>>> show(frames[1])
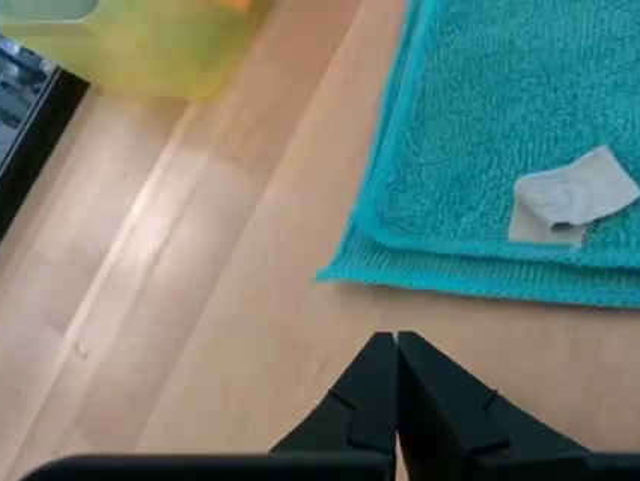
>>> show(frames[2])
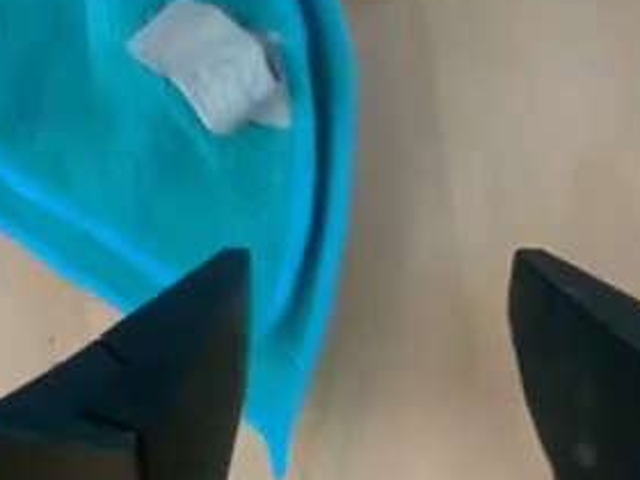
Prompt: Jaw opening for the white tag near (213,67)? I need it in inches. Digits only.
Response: 0.8

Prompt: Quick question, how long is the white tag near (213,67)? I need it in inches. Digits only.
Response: 1.6

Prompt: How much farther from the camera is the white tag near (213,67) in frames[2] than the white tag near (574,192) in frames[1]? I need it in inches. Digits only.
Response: 1.1

